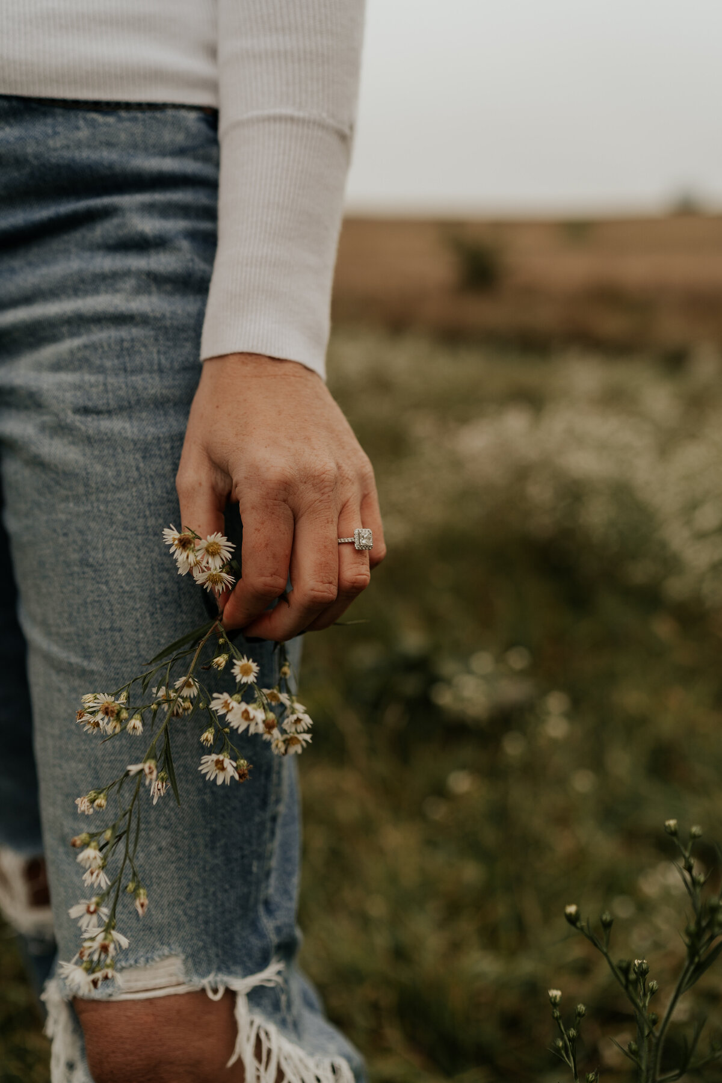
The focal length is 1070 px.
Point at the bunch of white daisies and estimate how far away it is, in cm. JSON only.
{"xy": [158, 754], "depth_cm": 58.5}
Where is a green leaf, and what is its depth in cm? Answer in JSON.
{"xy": [171, 770], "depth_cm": 53.5}
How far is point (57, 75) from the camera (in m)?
0.609
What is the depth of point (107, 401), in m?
0.604
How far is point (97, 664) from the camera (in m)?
0.592
